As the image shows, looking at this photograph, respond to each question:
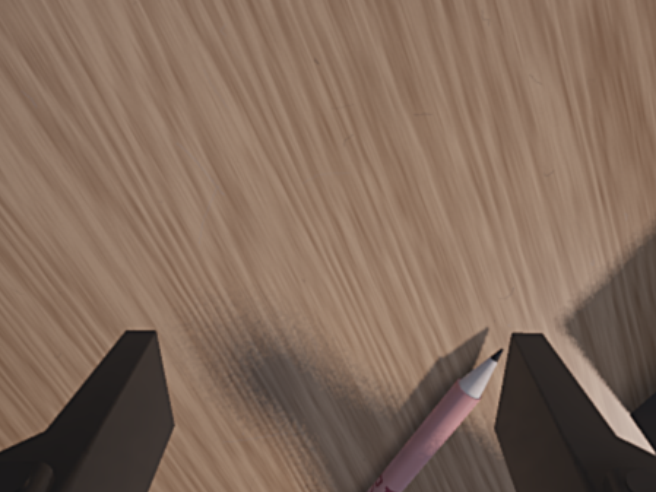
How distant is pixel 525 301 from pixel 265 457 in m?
0.122

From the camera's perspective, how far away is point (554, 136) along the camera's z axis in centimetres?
15.5

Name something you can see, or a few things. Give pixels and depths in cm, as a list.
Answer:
- pen (418,450): 19.3 cm

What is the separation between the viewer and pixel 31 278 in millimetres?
184

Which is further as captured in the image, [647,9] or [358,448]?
[358,448]

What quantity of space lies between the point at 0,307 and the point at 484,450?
0.630 feet

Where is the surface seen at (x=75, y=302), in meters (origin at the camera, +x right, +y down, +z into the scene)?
(-0.091, 0.021, 0.187)

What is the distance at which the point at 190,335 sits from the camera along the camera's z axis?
0.624 ft

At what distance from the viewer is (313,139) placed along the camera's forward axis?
0.159m

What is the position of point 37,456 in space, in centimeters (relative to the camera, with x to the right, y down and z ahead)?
(-3.7, 2.7, 6.7)

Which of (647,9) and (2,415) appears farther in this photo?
(2,415)

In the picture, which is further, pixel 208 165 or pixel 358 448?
pixel 358 448

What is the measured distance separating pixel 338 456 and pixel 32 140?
0.160 meters

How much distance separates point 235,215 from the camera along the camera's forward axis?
17.0cm

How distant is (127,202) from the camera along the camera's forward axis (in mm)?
171

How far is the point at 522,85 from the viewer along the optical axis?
0.149 m

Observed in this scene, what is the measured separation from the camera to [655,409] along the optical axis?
0.184m

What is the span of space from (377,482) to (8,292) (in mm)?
158
